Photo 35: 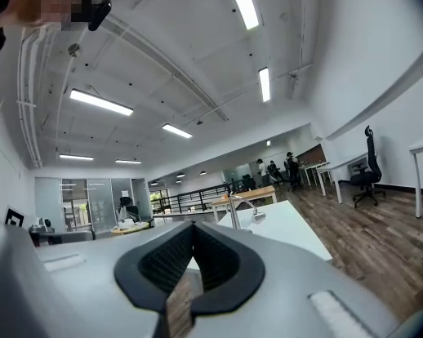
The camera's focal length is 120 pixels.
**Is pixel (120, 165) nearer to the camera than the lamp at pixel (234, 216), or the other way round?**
lamp at pixel (234, 216)

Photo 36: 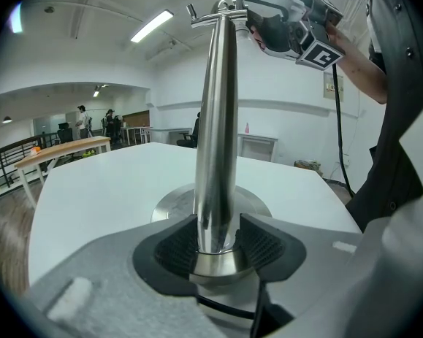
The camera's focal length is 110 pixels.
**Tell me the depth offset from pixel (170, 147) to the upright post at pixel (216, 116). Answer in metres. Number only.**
-0.50

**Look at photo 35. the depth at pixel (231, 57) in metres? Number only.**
1.99

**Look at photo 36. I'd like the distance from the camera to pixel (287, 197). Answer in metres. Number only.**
0.21

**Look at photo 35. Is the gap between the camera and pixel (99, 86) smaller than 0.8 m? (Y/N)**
N.

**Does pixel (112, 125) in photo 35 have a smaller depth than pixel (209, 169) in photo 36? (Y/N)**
N.

